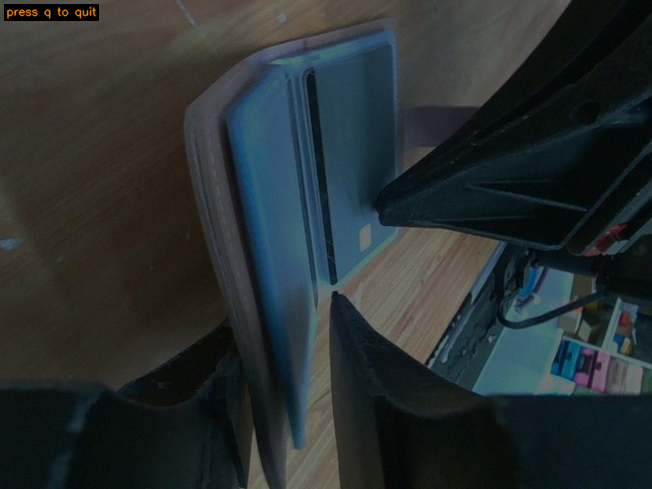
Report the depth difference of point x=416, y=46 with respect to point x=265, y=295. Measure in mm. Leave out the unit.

113

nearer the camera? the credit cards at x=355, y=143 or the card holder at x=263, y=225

card holder

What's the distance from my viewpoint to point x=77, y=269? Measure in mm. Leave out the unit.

106

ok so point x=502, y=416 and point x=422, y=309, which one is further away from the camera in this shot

point x=422, y=309

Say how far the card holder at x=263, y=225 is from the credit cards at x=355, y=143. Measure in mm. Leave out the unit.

91

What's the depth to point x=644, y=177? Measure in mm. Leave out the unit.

159

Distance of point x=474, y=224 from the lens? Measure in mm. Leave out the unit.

194

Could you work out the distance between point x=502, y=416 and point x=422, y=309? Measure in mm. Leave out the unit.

267

